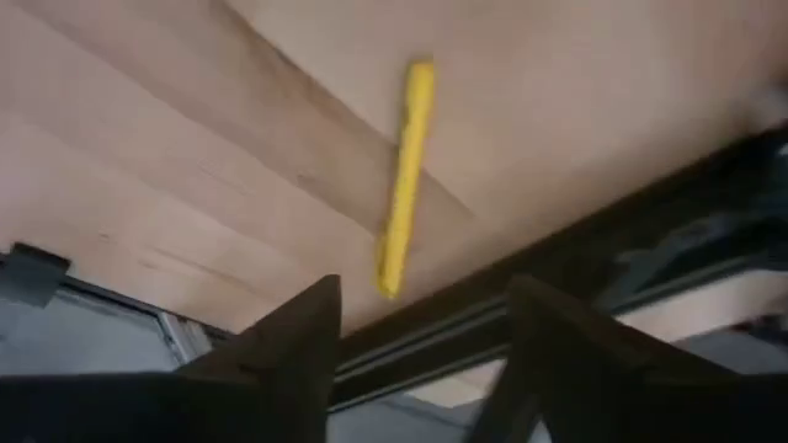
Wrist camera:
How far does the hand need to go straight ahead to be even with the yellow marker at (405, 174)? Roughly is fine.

In the pointing direction, the distance still to close between the jaws and the yellow marker at (405, 174) is 6 centimeters.

